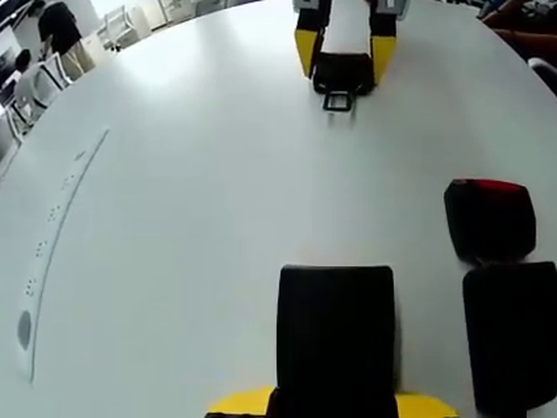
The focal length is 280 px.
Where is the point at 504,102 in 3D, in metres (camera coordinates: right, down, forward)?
(0.215, -0.122, 0.198)

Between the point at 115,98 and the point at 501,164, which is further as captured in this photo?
the point at 115,98

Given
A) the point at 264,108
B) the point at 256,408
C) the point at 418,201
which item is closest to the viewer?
the point at 256,408

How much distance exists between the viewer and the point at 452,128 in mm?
184

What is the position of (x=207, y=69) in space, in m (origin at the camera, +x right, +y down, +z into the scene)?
(-0.094, -0.176, 0.311)

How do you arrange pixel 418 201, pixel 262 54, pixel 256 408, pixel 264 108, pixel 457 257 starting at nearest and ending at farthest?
pixel 256 408 → pixel 457 257 → pixel 418 201 → pixel 264 108 → pixel 262 54

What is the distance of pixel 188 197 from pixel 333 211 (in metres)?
0.102

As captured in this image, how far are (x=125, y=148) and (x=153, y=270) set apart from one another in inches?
6.18

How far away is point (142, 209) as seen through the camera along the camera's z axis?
19.9 centimetres

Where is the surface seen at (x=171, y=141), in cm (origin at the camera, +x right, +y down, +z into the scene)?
(-9.8, -6.3, 23.7)

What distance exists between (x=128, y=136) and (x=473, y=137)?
1.071 feet

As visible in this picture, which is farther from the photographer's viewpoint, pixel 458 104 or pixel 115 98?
pixel 115 98

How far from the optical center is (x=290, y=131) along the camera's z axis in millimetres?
208

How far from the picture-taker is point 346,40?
29.5cm

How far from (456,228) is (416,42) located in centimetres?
28.1

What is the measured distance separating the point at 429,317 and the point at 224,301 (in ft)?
0.360

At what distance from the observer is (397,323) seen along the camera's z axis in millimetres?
119

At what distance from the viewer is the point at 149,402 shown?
121 mm

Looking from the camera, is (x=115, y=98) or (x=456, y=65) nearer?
(x=456, y=65)

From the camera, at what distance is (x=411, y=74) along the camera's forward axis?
0.765ft

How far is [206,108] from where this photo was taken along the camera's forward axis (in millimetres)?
254

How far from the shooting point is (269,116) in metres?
0.224

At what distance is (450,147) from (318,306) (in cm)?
15.8
